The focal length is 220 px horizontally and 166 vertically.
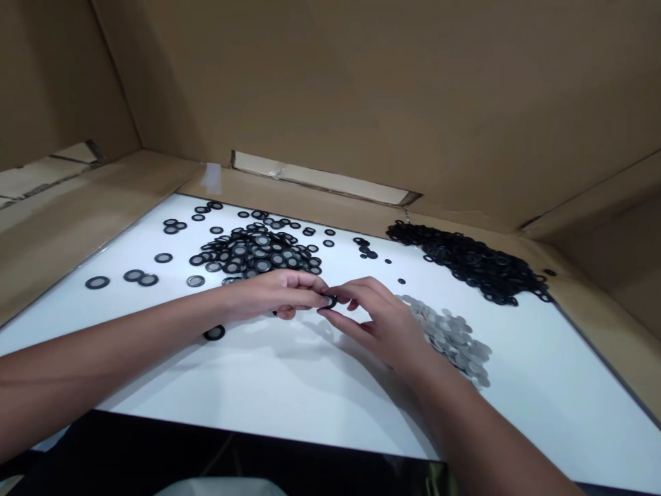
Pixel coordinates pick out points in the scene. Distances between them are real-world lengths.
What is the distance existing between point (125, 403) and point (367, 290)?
266mm

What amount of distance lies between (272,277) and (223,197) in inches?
13.01

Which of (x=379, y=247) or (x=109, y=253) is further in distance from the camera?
(x=379, y=247)

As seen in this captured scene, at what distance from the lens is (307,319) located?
0.978 feet

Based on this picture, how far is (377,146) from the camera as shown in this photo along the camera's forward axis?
1.632 ft

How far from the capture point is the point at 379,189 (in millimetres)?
679

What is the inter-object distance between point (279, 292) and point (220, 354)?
128 millimetres

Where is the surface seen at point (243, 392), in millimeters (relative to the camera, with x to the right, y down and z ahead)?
(-88, 197, 205)

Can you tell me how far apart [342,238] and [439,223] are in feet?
1.103

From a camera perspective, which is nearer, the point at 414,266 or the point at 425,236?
the point at 414,266

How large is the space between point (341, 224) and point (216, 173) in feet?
1.118

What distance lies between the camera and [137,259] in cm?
28.2

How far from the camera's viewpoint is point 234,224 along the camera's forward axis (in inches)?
15.68

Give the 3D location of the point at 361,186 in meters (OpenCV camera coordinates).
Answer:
(0.087, -0.238, 0.662)

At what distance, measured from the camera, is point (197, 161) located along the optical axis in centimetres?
51.7

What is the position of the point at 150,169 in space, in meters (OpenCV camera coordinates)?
(-0.394, -0.229, 0.429)

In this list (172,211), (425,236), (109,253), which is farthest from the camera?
(425,236)

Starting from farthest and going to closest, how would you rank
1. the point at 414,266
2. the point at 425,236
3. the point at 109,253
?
the point at 425,236
the point at 414,266
the point at 109,253

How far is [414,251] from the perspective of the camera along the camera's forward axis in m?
0.513

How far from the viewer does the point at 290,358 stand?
25.0cm

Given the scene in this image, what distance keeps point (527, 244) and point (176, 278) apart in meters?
0.888

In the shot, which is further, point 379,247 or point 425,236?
point 425,236

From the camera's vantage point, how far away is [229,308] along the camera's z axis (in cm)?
20.4
